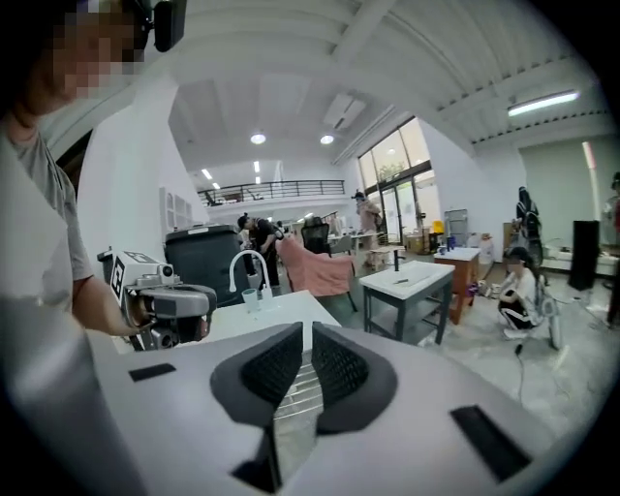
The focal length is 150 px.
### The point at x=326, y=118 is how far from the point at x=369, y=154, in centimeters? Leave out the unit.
240.9

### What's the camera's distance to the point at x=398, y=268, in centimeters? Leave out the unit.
109.5

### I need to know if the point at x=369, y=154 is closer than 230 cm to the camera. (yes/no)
No

